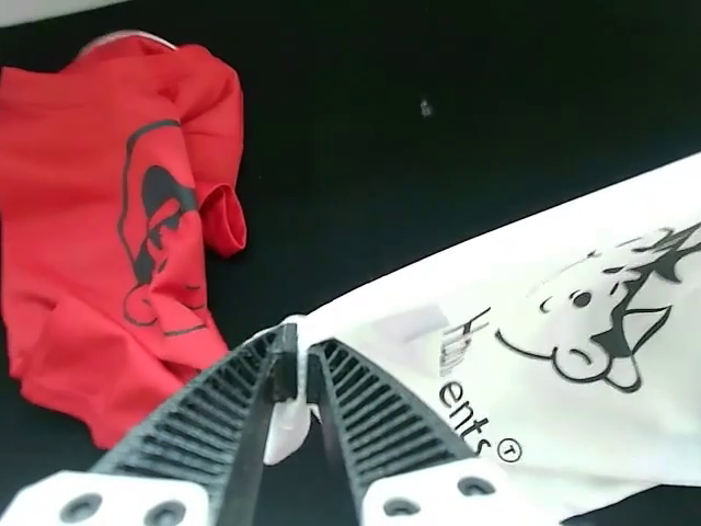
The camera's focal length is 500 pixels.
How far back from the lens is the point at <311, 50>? 11.8 inches.
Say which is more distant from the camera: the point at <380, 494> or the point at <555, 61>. The point at <555, 61>.
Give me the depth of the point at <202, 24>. 12.5 inches.
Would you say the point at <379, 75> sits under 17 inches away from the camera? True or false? True.
